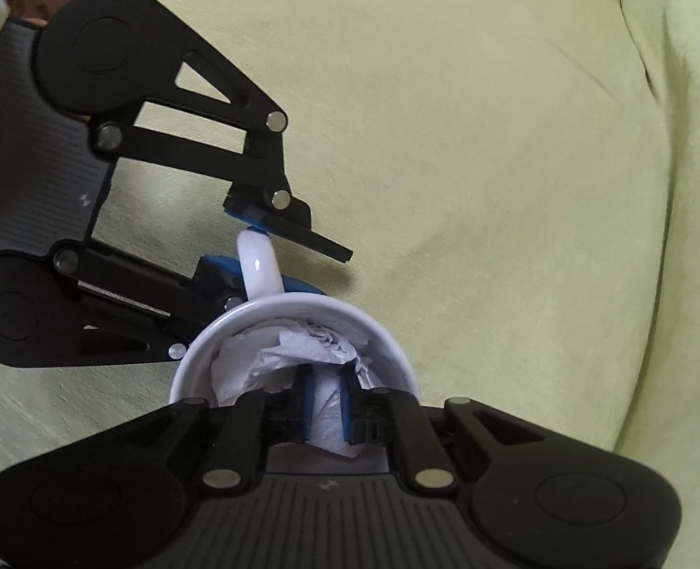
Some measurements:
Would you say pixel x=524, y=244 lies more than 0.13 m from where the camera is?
yep

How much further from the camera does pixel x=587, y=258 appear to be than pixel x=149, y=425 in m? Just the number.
0.206

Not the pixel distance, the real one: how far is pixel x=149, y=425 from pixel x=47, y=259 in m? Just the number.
0.057

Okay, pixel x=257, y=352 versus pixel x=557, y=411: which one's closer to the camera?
pixel x=257, y=352

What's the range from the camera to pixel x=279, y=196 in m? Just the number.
0.137

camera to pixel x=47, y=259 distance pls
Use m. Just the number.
0.076

